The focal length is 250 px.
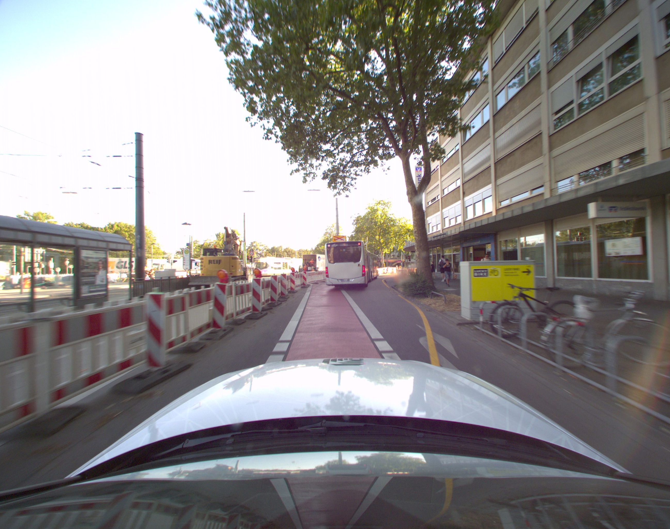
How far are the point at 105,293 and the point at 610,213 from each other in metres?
17.8

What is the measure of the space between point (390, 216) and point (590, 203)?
40.3m

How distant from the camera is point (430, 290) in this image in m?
11.0

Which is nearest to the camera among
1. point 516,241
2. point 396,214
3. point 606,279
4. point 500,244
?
point 606,279

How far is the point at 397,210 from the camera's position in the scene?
48365 millimetres

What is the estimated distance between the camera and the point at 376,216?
44.9 meters

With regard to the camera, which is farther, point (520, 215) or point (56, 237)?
point (520, 215)

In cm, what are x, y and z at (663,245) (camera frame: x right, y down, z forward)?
(969, -55, 721)

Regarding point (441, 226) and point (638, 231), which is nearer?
point (638, 231)

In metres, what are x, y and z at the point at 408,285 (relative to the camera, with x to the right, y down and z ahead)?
(3.48, 0.99, 11.72)

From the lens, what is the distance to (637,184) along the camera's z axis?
6.33 m

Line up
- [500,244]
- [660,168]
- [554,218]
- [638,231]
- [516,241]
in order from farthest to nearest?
[500,244] → [516,241] → [554,218] → [638,231] → [660,168]

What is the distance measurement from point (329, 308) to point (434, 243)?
626 inches

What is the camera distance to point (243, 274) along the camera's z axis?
18906 millimetres

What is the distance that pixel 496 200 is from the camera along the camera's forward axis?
14681 millimetres

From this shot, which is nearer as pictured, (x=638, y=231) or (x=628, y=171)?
(x=628, y=171)

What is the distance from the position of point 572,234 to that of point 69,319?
49.9 feet

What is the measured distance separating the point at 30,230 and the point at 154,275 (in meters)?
6.80

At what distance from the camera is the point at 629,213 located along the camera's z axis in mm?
7291

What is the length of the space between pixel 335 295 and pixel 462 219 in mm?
11981

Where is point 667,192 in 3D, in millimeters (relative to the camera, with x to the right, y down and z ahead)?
(9527, -2047, 6986)

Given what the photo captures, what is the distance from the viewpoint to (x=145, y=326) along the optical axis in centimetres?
375

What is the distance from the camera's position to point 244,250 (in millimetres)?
31022
